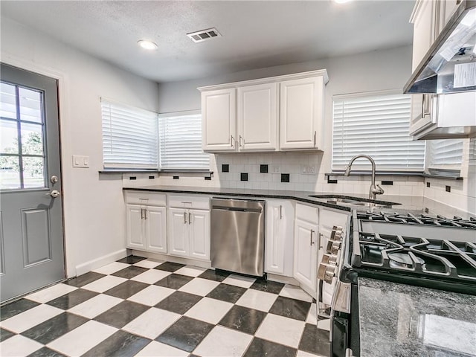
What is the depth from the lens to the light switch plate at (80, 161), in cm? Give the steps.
Edge pixels: (72, 161), (89, 161)
Physical span parallel to the image plane ~ 18.5 cm
Span in pixels = 89 - 72 = 17 px
Focal length ~ 240 px
Distance from the camera = focal length * physical span / span in pixels = 240 * 18.5 / 17 = 261.2 cm
